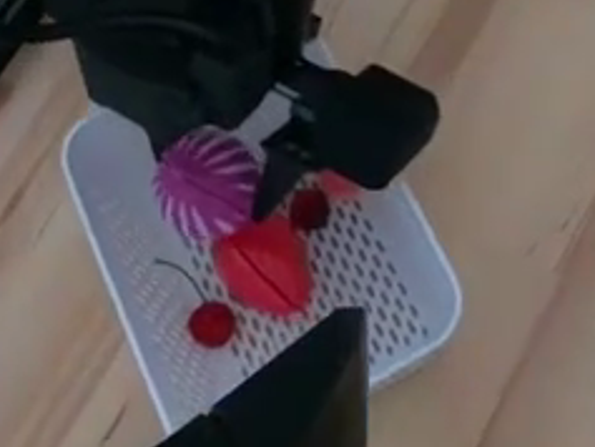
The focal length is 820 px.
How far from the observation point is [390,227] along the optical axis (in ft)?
1.517

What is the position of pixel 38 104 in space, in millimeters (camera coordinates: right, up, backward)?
(-164, 77, -551)

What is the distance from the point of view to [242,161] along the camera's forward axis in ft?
1.342

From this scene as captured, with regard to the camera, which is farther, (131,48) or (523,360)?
(523,360)

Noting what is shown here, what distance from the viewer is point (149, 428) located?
466 millimetres

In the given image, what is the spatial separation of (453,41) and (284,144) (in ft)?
0.603

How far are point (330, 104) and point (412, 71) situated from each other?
17.1cm

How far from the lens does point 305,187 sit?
0.466 m

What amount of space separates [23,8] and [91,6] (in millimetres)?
290

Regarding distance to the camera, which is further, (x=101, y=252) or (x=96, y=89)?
(x=101, y=252)

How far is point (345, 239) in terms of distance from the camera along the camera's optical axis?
0.468 meters

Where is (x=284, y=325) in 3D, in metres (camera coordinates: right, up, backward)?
(-0.005, -0.057, -0.460)

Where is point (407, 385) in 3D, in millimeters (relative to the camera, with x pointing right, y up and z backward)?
(61, -88, -437)

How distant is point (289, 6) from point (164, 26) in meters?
0.055

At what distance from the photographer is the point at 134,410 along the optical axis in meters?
0.471

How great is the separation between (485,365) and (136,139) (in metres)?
0.228

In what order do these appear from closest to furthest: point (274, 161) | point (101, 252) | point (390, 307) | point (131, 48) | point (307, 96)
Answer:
1. point (131, 48)
2. point (307, 96)
3. point (274, 161)
4. point (101, 252)
5. point (390, 307)

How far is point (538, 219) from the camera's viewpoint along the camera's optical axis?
0.447 meters

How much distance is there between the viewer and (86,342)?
0.491 metres

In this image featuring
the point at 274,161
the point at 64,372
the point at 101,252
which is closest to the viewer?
the point at 274,161

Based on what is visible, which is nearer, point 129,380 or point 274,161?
point 274,161

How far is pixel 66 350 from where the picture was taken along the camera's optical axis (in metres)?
0.493

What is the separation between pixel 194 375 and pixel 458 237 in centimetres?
16.2
